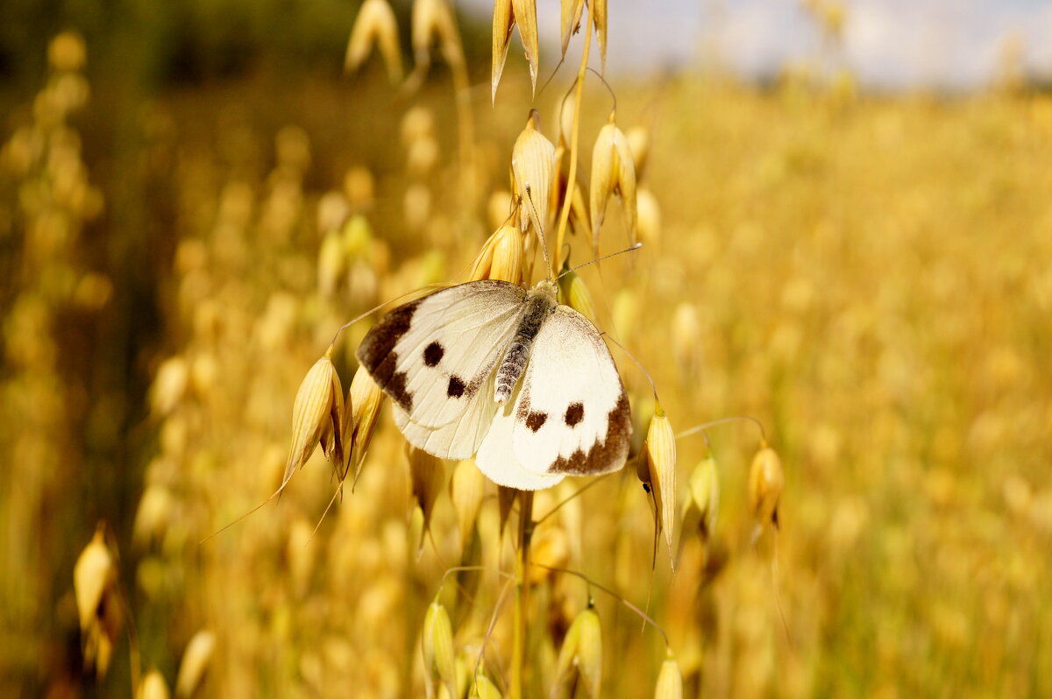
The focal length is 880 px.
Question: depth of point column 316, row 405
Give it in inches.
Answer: 7 in

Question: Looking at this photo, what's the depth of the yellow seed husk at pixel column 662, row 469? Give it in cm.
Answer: 17 cm

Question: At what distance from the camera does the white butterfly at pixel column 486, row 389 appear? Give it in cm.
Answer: 17 cm

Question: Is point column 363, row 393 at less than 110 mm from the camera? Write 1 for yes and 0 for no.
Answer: 0

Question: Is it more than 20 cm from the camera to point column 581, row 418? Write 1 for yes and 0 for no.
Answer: 0

